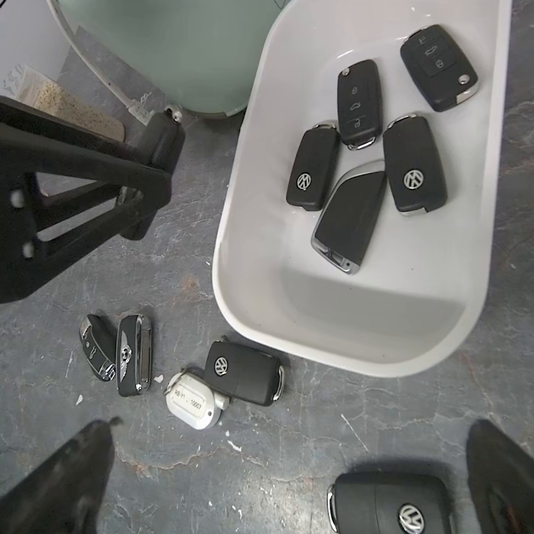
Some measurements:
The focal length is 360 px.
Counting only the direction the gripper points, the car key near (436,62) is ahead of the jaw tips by 210 millimetres.
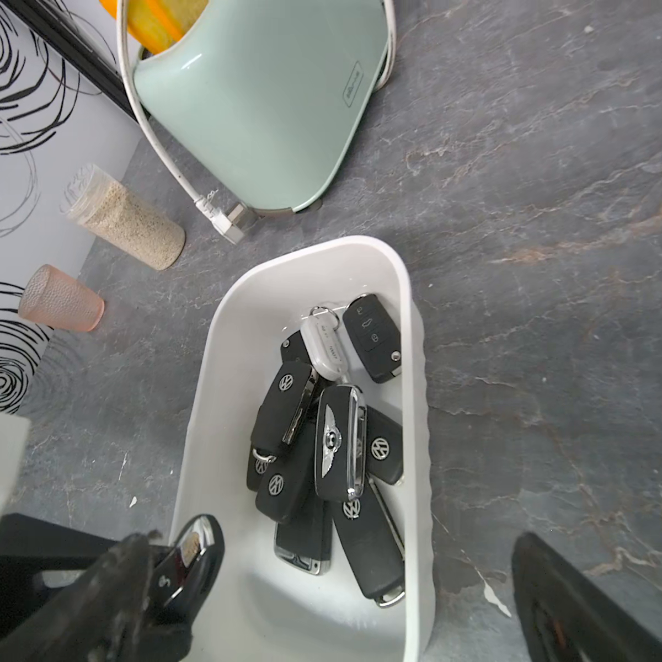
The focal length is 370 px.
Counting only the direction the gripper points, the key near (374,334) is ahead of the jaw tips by 174 millimetres.
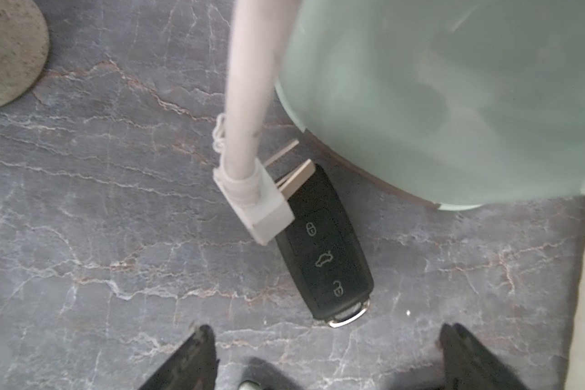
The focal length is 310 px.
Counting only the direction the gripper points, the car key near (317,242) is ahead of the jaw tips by 44 millimetres.
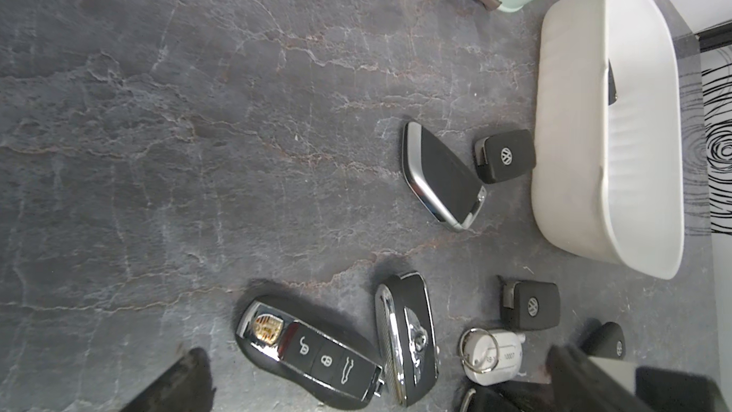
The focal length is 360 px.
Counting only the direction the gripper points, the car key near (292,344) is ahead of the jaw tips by 46 millimetres.
